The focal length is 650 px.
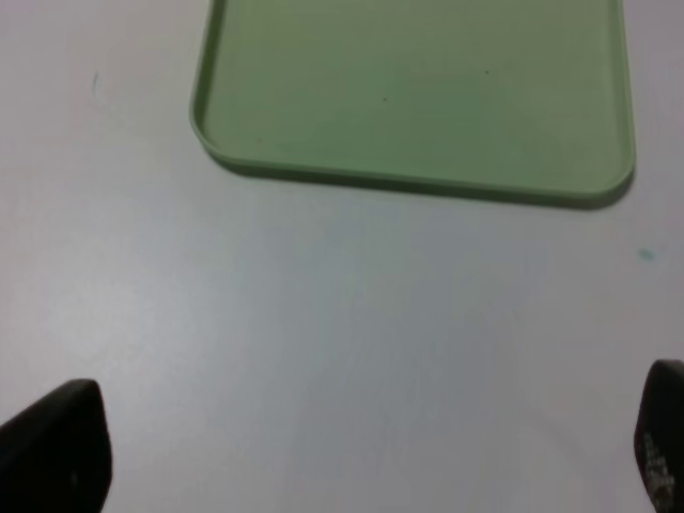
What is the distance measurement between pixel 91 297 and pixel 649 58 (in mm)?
370

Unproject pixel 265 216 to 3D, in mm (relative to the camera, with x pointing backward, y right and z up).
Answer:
(-367, -47, 25)

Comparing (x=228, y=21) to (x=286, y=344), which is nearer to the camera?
(x=286, y=344)

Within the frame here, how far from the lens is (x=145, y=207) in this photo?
14.36 inches

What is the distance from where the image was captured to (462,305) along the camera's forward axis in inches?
14.00

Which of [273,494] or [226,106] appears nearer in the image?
[273,494]

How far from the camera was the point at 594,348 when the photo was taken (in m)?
0.351

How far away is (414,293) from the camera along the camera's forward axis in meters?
0.356

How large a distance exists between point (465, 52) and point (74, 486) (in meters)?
0.365

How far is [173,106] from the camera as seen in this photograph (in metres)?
0.388

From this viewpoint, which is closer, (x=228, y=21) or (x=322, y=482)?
(x=322, y=482)

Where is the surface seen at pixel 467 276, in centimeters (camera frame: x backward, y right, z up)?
(-36.2, 6.7, -0.9)

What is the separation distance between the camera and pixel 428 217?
1.224 feet

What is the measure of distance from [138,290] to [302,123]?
0.443 feet

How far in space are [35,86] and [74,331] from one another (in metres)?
0.155

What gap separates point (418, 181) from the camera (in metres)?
0.371

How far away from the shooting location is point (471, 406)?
336 millimetres

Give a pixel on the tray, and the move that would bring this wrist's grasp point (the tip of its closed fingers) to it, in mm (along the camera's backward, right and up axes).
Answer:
(417, 187), offset (-254, 37, 73)
